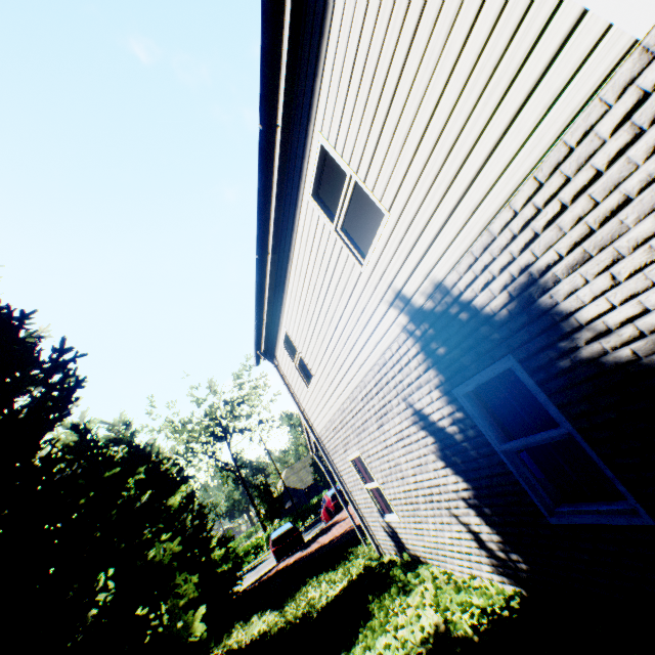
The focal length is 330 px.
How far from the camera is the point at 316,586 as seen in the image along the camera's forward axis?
10141mm

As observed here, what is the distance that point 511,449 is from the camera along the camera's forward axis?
3.51 m

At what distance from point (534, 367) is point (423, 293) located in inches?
52.6

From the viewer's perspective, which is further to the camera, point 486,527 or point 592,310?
point 486,527

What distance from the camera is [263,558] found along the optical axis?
3522 centimetres

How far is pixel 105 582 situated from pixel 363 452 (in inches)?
221

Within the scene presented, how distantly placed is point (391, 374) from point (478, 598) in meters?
3.28

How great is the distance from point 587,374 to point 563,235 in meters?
1.08

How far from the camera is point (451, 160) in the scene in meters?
2.80

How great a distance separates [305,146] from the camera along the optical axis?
4.61 m

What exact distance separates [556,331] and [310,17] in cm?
409

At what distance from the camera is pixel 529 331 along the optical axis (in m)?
2.79

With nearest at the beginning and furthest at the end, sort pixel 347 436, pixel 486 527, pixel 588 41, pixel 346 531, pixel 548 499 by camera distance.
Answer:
1. pixel 588 41
2. pixel 548 499
3. pixel 486 527
4. pixel 347 436
5. pixel 346 531

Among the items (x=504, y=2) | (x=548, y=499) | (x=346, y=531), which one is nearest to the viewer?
(x=504, y=2)

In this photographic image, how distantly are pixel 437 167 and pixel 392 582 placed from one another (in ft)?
22.5

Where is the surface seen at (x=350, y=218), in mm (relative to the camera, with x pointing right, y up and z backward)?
(514, 2431, -7305)

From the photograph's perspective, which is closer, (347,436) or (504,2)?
(504,2)

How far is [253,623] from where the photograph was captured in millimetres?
10852

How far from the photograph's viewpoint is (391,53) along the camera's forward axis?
2.92m

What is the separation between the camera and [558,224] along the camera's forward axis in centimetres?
230

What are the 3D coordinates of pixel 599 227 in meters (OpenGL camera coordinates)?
(1.75, 0.64, -2.11)

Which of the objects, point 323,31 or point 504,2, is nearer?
point 504,2

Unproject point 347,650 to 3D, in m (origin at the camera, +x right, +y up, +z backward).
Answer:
(0.37, -5.98, -6.07)
